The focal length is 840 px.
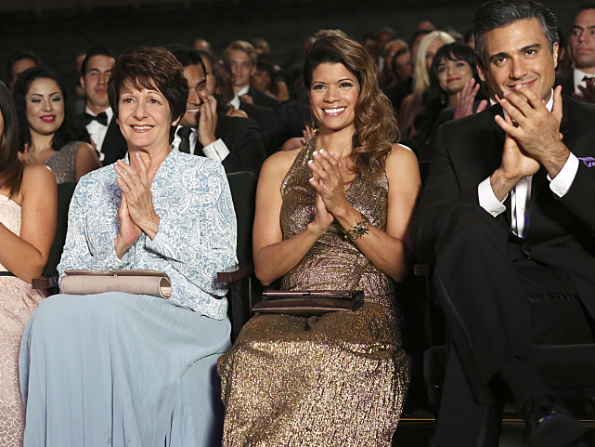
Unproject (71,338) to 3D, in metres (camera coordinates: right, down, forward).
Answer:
(-0.69, 0.35, 2.52)

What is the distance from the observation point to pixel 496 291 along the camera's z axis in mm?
2075

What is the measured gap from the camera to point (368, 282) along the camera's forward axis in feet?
9.13

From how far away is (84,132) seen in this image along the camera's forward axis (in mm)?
4326

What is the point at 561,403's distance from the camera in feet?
6.39

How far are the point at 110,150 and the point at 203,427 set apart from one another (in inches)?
81.2

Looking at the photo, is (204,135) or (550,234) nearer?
(550,234)

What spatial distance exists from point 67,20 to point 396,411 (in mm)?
8285

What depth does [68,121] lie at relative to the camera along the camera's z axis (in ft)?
14.0

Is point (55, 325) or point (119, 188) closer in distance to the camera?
point (55, 325)

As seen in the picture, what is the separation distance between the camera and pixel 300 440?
91.3 inches

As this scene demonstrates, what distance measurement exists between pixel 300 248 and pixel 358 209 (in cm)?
26

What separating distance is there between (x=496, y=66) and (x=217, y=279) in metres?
1.10

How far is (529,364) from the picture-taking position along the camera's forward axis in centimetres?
203

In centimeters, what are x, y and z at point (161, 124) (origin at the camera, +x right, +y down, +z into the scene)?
(-49, -36, 302)

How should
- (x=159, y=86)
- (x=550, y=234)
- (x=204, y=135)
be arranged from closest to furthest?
(x=550, y=234) < (x=159, y=86) < (x=204, y=135)

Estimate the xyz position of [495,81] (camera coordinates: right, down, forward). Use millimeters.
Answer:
(593, -426, 2532)

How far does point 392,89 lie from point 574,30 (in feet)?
3.86

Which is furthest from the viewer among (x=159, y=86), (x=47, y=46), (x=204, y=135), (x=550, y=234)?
(x=47, y=46)

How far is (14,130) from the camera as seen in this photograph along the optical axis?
127 inches

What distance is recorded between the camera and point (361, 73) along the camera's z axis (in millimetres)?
2942

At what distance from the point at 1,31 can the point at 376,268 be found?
7963mm

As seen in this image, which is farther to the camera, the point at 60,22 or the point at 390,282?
the point at 60,22
